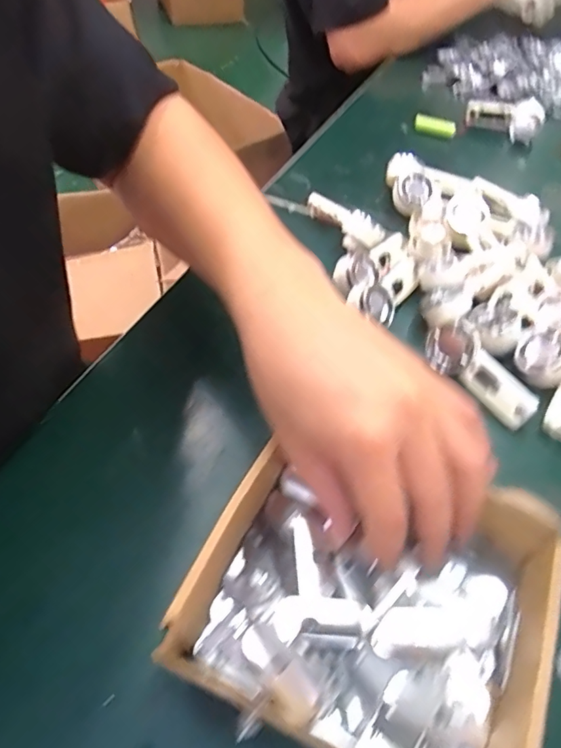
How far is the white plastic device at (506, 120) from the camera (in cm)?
63.2
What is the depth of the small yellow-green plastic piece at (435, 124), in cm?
62.5
